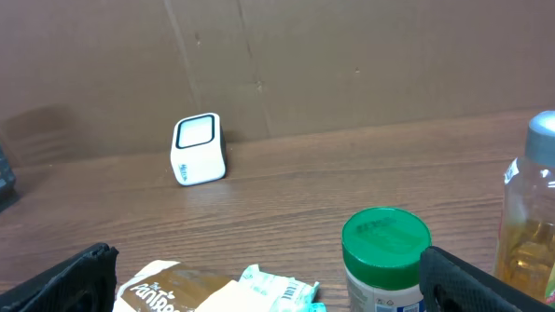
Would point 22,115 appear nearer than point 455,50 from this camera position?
No

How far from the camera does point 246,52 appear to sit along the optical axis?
0.580m

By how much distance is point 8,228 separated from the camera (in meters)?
0.530

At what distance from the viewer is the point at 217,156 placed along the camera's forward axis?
0.516 m

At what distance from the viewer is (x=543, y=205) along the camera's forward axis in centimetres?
18.6

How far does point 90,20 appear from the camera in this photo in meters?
0.606

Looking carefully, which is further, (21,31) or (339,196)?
(21,31)

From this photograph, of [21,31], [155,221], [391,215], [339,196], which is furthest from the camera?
[21,31]

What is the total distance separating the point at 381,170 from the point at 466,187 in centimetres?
11.3

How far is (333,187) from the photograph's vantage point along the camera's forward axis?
44.3 centimetres

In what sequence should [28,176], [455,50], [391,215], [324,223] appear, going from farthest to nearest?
[28,176] > [455,50] > [324,223] > [391,215]

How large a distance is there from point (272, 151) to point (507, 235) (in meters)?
0.423

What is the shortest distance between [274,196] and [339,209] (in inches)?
4.00

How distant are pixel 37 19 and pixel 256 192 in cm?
61.1

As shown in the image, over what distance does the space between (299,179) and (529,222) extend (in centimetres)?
31.4

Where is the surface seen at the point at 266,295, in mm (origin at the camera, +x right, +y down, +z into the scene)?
(-10, 127, 275)

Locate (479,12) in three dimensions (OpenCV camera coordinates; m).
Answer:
(0.326, -0.232, 0.483)

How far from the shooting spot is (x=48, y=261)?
421mm

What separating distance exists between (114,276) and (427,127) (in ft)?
1.862

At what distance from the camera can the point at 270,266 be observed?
335mm

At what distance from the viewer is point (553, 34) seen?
0.480 m

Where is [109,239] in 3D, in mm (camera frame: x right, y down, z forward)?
(-245, 122, 438)
